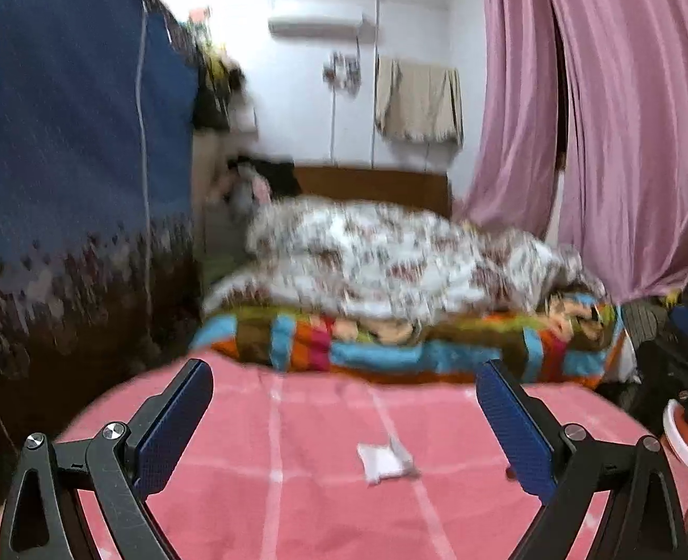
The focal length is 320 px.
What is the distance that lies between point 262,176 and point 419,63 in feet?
5.60

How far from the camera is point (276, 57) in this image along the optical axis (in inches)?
89.16

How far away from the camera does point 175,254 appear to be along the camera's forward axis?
1392 mm

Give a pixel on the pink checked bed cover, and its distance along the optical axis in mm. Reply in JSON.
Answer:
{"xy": [287, 521], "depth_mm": 160}

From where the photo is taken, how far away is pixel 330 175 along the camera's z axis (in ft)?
8.23

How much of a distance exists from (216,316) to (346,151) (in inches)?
87.12

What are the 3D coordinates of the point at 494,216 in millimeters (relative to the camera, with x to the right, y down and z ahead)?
(838, -350, 1631)

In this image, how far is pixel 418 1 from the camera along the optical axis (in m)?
2.24

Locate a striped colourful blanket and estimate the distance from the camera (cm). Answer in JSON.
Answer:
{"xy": [391, 352], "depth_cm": 64.0}

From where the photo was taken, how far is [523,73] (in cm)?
125.8

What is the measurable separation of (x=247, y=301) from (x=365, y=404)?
20.03 inches

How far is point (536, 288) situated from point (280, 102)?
7.855ft

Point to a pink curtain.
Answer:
[628, 99]

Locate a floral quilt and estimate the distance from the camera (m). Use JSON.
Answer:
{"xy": [391, 258], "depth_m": 1.130}

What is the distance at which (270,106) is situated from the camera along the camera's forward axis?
2.37 m

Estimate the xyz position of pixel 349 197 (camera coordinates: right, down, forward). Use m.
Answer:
(0.047, -0.664, 2.539)

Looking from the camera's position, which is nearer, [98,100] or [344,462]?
[344,462]

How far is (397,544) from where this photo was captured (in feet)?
0.47

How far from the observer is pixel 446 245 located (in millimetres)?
1412

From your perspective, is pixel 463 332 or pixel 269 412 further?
pixel 463 332

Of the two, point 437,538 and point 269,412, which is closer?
point 437,538
